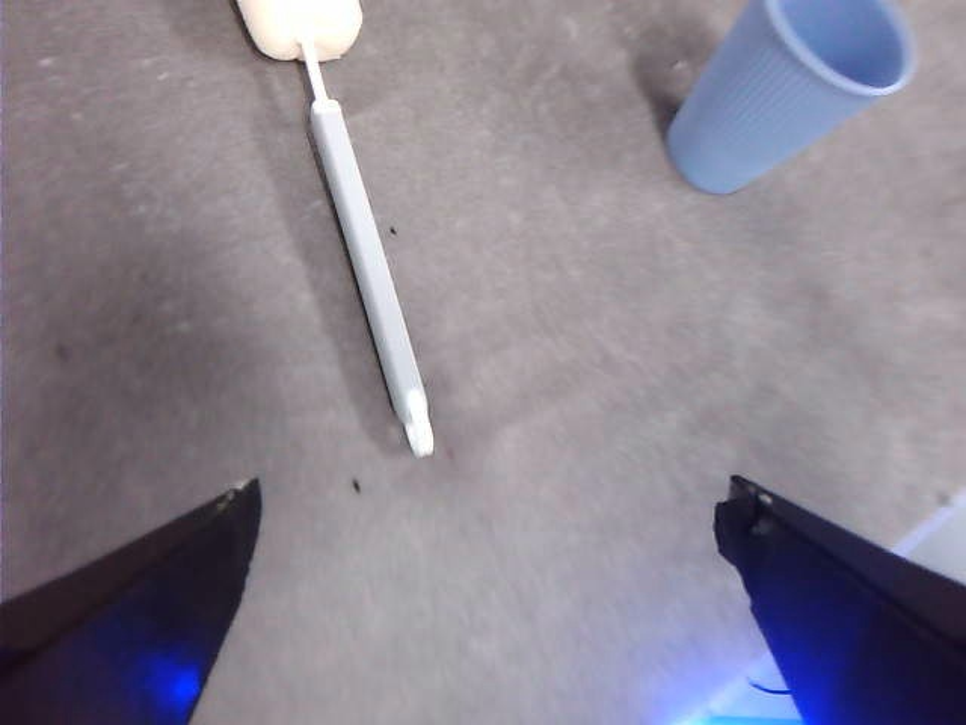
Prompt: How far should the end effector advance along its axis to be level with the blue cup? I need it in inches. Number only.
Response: 8.2

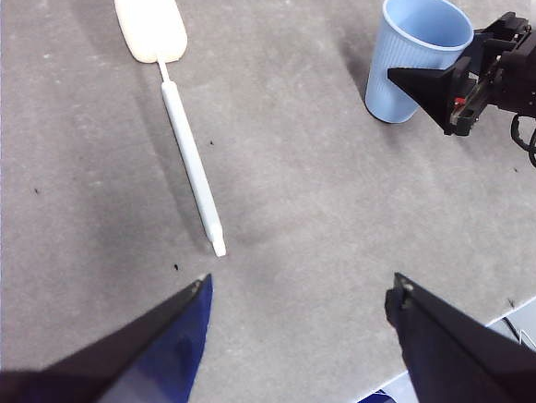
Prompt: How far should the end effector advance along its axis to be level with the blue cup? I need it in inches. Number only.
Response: 12.8

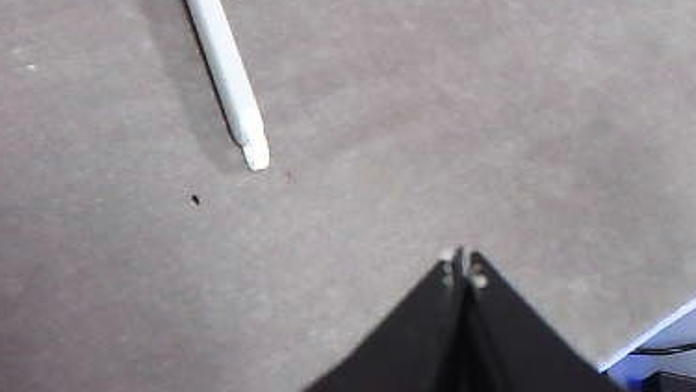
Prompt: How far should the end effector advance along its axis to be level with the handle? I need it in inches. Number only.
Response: 10.5

